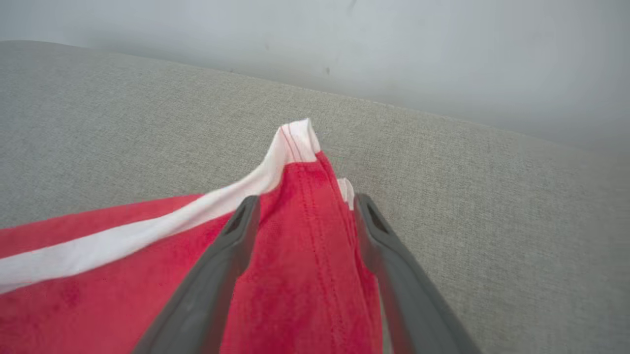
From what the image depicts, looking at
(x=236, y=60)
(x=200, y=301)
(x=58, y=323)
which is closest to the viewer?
(x=200, y=301)

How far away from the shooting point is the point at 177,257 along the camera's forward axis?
14.6 cm

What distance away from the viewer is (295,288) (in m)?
0.134

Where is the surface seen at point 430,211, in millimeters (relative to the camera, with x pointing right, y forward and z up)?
(72, 151, -10)

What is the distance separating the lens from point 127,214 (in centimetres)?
16.2

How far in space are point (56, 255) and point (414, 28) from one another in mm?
359

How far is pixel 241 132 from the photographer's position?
19.1cm

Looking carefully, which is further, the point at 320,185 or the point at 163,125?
the point at 163,125

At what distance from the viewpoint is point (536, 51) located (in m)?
0.224

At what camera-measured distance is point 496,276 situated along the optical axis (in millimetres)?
132

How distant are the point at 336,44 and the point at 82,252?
31.7 centimetres

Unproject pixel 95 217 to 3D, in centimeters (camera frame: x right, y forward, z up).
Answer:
(-15.1, 16.2, -1.5)

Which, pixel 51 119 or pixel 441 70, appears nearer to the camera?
pixel 51 119

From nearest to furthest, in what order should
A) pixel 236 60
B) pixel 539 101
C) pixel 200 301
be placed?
pixel 200 301 < pixel 539 101 < pixel 236 60

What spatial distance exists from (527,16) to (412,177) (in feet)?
0.639

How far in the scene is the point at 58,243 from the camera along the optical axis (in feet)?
0.504

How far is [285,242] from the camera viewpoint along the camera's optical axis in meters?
0.147

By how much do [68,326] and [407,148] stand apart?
239 millimetres

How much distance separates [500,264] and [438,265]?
35 millimetres

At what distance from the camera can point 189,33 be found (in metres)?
0.357

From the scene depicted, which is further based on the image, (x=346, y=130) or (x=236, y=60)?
(x=236, y=60)

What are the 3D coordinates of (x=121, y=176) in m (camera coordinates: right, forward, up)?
(-0.144, 0.177, 0.014)

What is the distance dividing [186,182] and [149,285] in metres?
0.070
